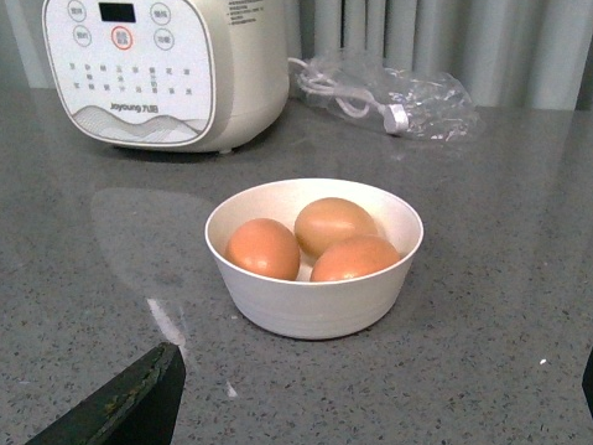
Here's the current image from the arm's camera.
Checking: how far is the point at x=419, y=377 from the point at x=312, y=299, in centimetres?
6.5 centimetres

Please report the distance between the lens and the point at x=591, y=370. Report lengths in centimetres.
9.3 centimetres

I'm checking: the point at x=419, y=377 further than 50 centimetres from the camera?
No

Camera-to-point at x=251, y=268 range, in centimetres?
25.7 centimetres

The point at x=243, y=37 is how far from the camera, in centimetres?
44.1 centimetres

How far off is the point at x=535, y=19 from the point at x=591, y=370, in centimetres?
66.8 centimetres

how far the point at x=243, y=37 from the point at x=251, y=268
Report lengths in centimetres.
26.1 centimetres

